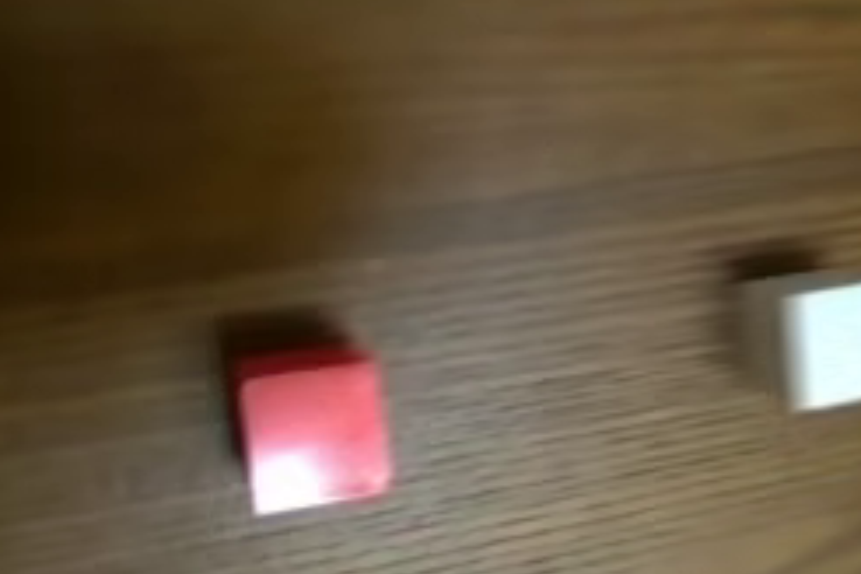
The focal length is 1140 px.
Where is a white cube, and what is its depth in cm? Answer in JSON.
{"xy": [827, 320], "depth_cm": 25.1}
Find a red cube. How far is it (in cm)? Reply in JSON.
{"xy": [313, 404], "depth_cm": 21.7}
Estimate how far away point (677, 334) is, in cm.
26.1
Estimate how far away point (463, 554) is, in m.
0.249
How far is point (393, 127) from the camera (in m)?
0.243
